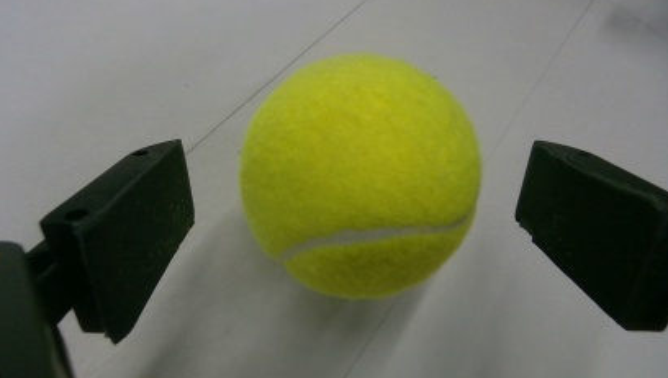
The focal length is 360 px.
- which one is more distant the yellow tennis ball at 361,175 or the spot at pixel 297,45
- The spot at pixel 297,45.
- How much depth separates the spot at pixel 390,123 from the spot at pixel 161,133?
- 5.8 cm.
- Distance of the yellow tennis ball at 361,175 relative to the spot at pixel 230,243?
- 6.8 cm.
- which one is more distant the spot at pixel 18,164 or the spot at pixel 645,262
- The spot at pixel 18,164.
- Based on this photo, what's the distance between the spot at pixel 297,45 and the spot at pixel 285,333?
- 11.8 cm.
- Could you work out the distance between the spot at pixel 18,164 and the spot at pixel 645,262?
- 17.1 cm.
